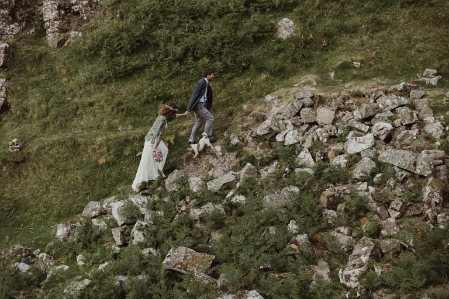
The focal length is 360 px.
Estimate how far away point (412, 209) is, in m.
7.22
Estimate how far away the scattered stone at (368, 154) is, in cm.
903.1
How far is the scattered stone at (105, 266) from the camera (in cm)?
734.2
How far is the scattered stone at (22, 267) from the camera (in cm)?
783.2
